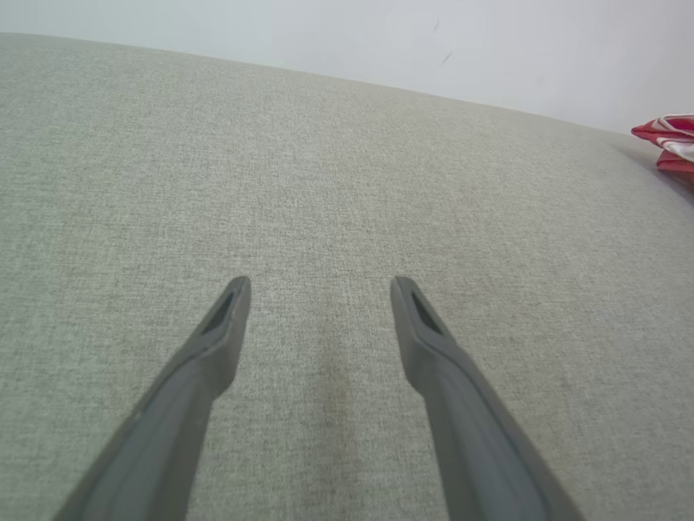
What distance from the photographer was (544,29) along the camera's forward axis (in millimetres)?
528

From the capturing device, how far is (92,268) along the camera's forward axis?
0.427 ft

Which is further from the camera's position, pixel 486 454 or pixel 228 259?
pixel 228 259

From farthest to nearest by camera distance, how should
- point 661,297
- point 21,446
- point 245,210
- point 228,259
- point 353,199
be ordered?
point 661,297
point 353,199
point 245,210
point 228,259
point 21,446

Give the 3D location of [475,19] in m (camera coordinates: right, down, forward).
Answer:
(0.182, -0.342, 0.497)

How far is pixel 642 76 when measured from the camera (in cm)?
62.7

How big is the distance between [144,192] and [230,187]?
4.1 cm

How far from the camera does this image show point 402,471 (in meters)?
0.123

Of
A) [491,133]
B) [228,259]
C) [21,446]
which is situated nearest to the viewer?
[21,446]

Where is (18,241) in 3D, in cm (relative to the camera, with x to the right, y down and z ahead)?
(-13.5, -0.8, 12.8)

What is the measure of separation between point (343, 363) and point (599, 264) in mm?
180

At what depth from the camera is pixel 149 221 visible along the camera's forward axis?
5.96 inches

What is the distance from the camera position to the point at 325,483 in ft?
0.373

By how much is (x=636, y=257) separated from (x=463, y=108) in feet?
0.671

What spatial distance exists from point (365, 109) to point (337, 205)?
0.135m

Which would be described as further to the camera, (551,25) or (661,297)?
(551,25)

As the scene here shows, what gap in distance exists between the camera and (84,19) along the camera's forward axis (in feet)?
1.270

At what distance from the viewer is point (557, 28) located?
53.1cm

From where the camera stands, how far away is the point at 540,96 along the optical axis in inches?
24.32

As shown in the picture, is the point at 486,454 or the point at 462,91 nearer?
the point at 486,454

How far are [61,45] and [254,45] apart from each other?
25.6 cm

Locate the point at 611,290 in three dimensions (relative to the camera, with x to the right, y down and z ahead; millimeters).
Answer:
(150, 17, 210)

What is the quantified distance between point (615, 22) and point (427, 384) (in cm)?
72.4
